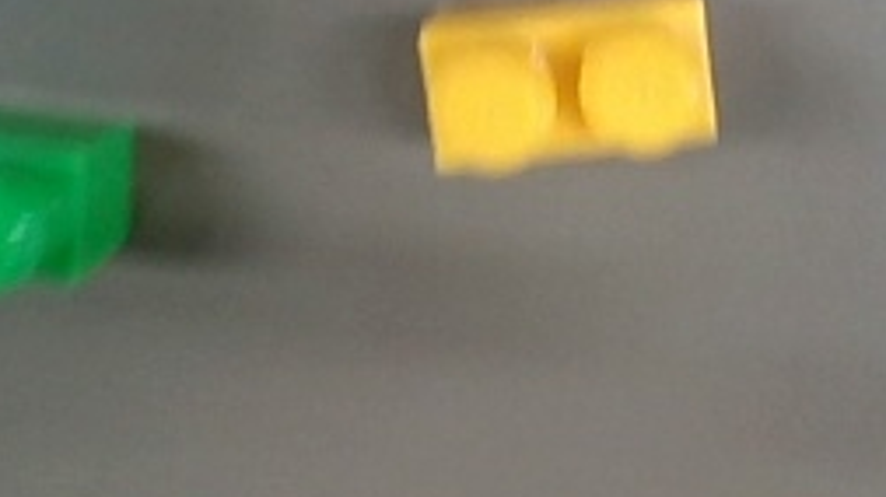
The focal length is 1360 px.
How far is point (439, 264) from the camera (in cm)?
35.1
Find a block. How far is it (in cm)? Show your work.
Pixel: (604, 75)
Opposite edges: (428, 96), (710, 68)
Span in the image = sqrt((710 - 428)**2 + (96 - 68)**2) = 283 px
Physical span ~ 6.3 cm
Depth = focal length * physical span / span in the image = 1360 * 6.3 / 283 = 30.3 cm
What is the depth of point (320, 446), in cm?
36.1
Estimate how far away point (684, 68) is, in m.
0.297
